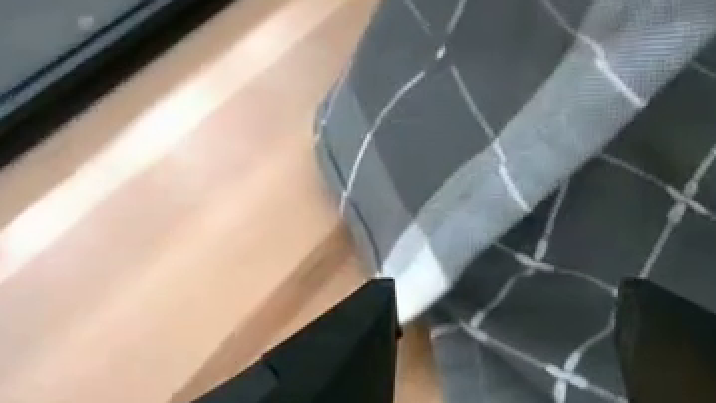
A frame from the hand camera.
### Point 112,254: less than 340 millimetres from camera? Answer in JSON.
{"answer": true}

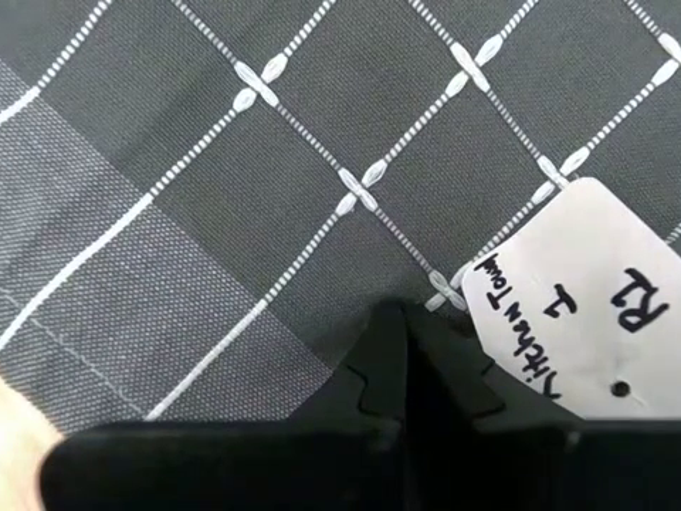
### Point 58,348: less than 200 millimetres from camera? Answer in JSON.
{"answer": true}

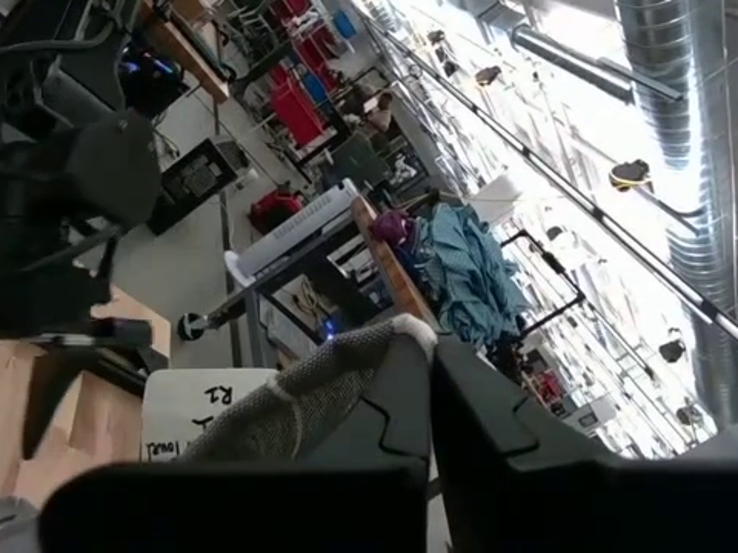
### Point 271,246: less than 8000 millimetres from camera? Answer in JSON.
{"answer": true}

